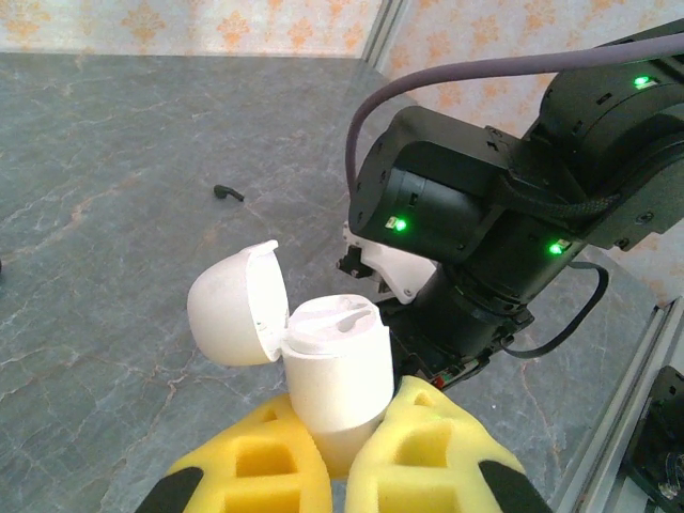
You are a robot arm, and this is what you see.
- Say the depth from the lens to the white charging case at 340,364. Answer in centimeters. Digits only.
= 7.1
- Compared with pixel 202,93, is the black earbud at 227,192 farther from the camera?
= no
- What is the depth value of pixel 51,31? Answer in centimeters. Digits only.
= 50.9
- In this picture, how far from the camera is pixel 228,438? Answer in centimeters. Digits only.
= 7.1
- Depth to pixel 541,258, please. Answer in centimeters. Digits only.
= 21.6
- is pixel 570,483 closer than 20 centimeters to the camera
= no
